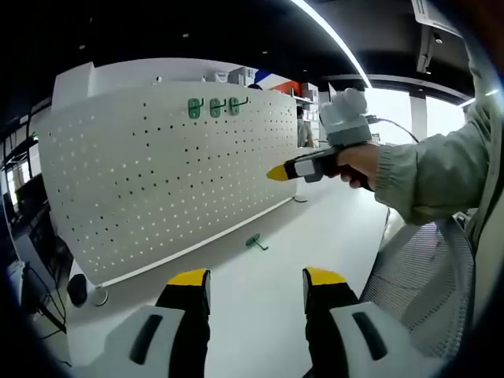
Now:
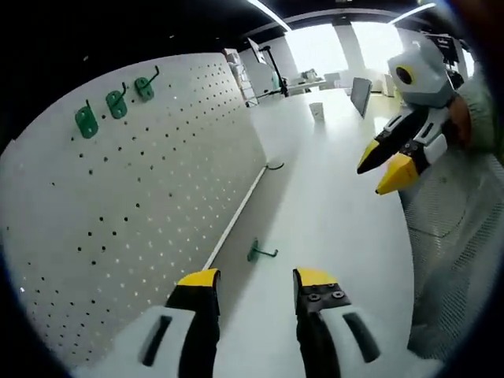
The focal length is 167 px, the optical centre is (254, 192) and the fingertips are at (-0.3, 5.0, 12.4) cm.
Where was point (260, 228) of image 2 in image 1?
[265, 230]
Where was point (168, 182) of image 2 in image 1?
[223, 170]
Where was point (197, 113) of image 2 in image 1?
[260, 137]
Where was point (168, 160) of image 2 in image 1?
[230, 156]
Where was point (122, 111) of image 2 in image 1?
[217, 114]
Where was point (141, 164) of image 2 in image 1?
[212, 151]
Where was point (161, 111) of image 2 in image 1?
[239, 125]
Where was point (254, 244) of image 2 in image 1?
[255, 236]
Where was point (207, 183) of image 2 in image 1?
[246, 184]
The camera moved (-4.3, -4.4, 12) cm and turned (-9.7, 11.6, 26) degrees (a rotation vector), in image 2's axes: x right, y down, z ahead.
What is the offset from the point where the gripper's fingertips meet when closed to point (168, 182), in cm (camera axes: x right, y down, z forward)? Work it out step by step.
In image 1: (223, 170)
Lens distortion: small
Without the rotation = (223, 170) rotated by (9.7, -11.6, -26) degrees = (172, 164)
Parallax in y = 164 - 182 = -18 px
Pixels from centre = 164 - 192 = -28 px
Depth = (focal length * move down - pixels from centre * move ahead) / parallax = (167 * (-4.4) - (-28) * 12) / (-18) = (-734.8 - (-336)) / (-18) = -398.8 / (-18) = 22.2 cm
Right of the camera ~ -12.6 cm
Down from the camera ~ -1.5 cm
Offset = (right, down, depth) - fingertips = (-12.6, -1.5, 22.2) - (-0.3, 5.0, 12.4) = (-12.3, -6.5, 9.8) cm
Would closing now pinch that exact spot? no
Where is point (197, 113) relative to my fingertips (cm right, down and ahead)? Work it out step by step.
In image 1: (260, 137)
Lens distortion: too large to triangulate
Estimated depth ~ 27.3 cm
Right of the camera ~ -10.7 cm
Down from the camera ~ -14.7 cm
Offset = (right, down, depth) - fingertips = (-10.7, -14.7, 27.3) - (-0.3, 5.0, 12.4) = (-10.4, -19.7, 14.9) cm
Would closing now pinch that exact spot? no
